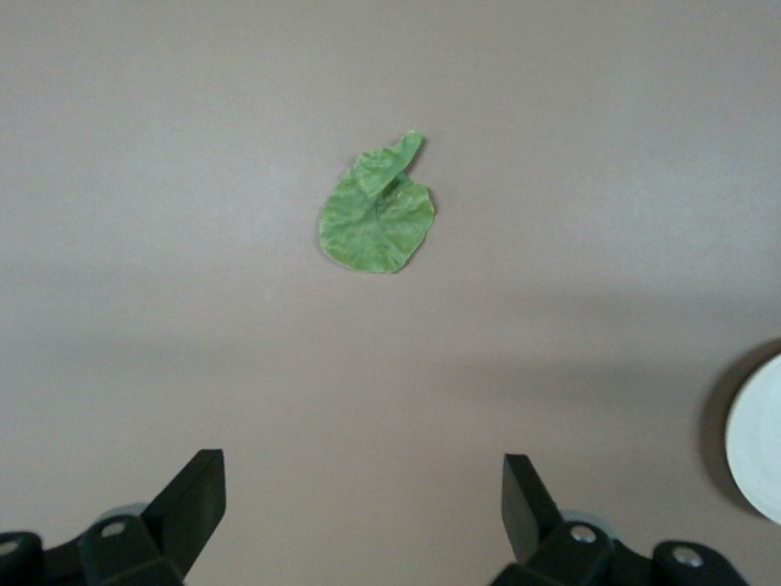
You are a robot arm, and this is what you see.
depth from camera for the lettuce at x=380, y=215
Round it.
about 47 cm
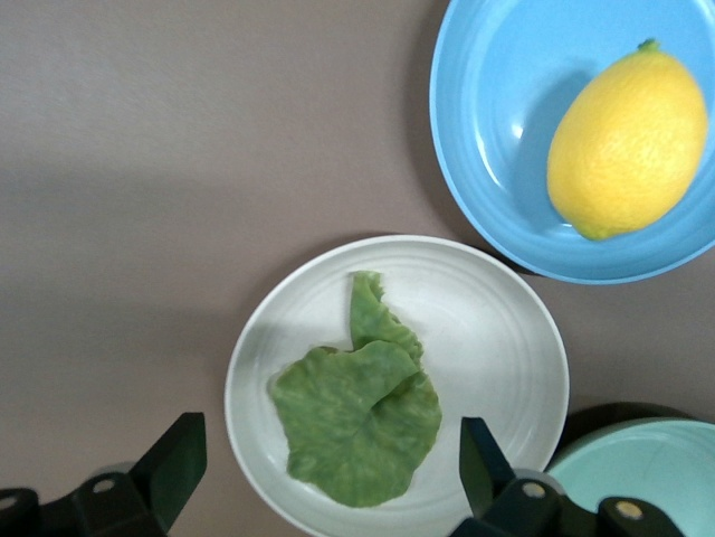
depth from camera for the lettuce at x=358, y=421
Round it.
about 25 cm
